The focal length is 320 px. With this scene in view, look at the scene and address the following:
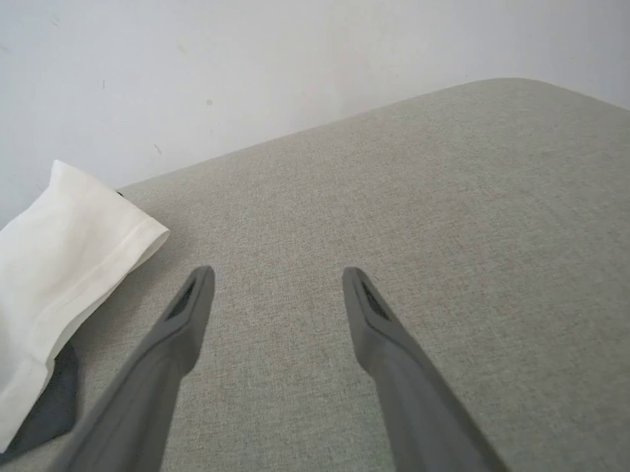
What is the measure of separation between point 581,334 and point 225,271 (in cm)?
19.9

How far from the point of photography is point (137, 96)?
20.01 inches

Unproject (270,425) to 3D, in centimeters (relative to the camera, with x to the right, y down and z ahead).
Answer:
(-2.1, 9.1, 15.4)

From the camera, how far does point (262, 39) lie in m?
0.488

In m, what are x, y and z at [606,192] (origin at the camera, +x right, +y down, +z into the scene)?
(0.186, -0.028, 0.222)

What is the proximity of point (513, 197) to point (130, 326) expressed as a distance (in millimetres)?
272

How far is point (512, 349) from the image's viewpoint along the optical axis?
0.520ft

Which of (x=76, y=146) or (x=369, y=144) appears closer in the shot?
(x=369, y=144)

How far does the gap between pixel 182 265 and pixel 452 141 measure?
258 millimetres

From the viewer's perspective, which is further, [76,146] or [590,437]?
[76,146]

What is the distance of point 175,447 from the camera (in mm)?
153

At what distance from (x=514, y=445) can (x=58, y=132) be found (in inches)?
28.14

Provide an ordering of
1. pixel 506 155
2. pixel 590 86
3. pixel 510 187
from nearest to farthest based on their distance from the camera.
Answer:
pixel 510 187 < pixel 506 155 < pixel 590 86

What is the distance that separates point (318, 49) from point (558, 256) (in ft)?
1.507

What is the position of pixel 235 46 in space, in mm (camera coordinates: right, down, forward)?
(-123, -295, 488)

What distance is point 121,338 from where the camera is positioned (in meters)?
0.200

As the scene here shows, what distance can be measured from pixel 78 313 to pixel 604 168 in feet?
1.207

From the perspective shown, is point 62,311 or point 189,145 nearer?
point 62,311

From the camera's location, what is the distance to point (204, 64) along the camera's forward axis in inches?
19.56

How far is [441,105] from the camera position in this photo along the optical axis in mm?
387

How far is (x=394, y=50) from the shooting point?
1.727ft

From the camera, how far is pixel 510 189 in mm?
238

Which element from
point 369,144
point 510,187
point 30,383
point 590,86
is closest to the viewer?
point 30,383
